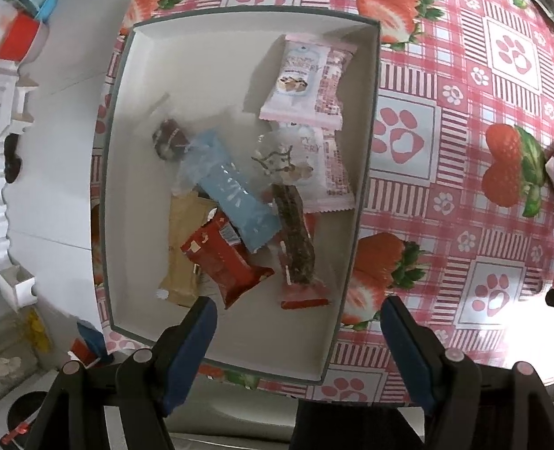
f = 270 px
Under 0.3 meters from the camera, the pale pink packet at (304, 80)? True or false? true
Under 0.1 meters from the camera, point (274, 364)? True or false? false
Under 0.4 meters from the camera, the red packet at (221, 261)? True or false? true
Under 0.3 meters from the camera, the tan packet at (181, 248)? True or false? true
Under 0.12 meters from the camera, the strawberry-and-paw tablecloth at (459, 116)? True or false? false
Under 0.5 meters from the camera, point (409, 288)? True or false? true
